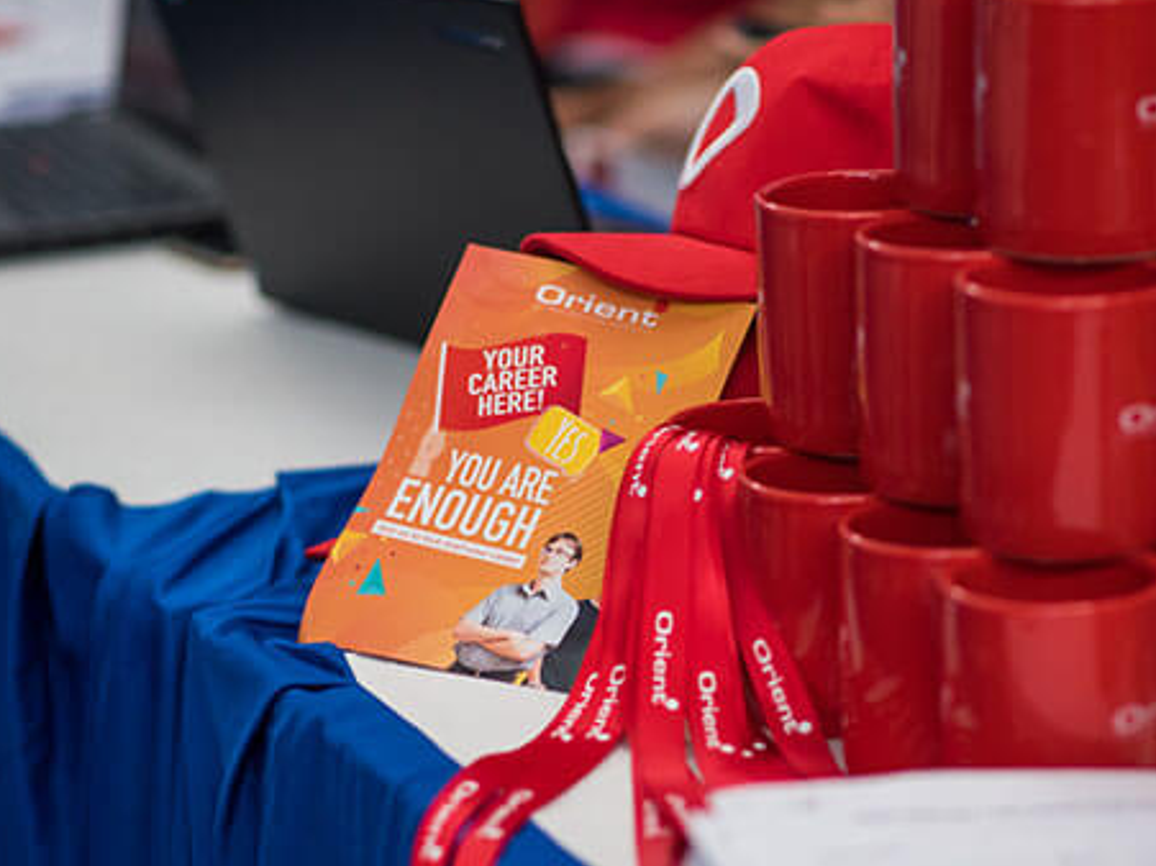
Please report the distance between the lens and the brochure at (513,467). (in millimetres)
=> Approximately 1493 mm
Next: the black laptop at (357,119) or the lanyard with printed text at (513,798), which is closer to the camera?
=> The lanyard with printed text
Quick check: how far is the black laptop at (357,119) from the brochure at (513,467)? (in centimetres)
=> Approximately 33.2 cm
